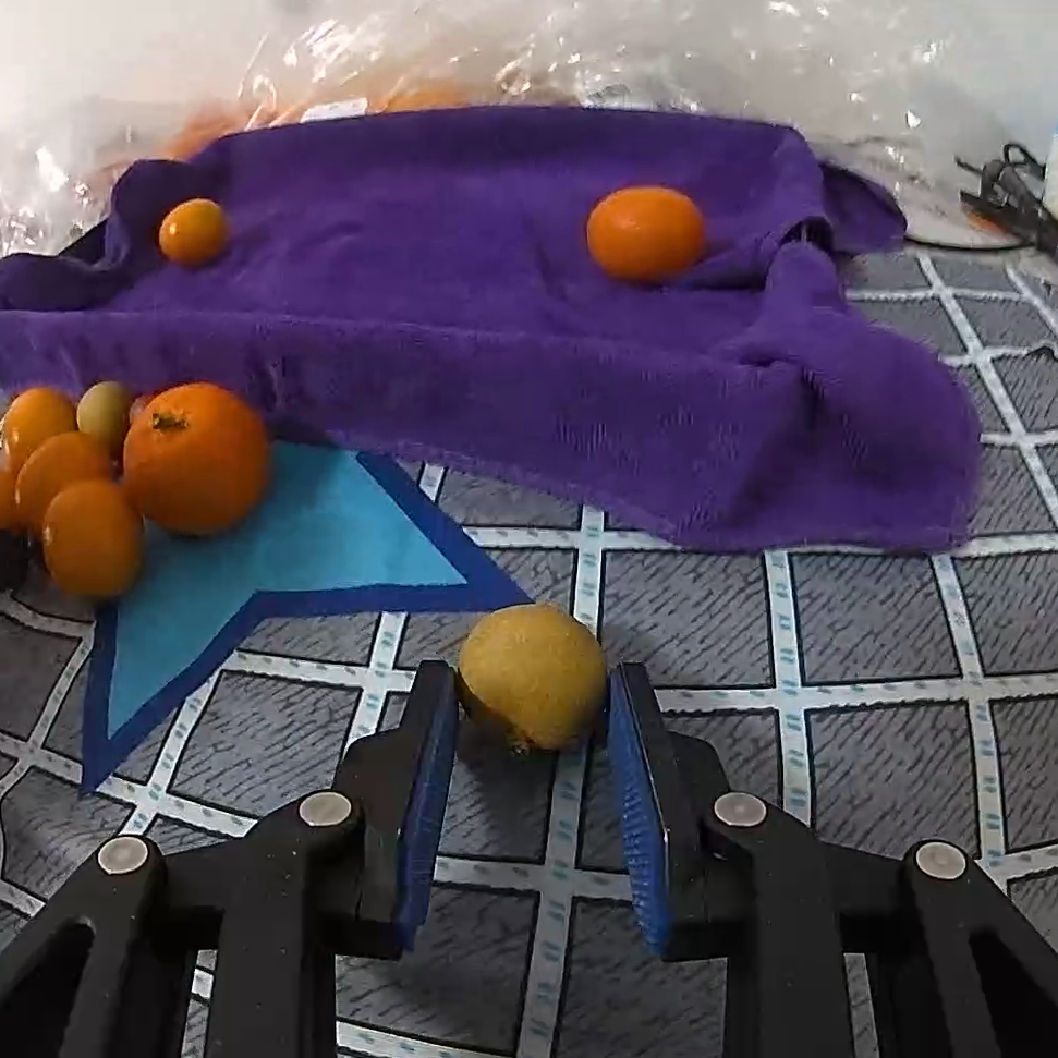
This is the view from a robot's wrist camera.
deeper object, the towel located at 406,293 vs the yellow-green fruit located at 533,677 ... The towel
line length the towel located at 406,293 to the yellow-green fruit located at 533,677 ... 16.8 centimeters
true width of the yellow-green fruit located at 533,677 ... 2.6 centimeters
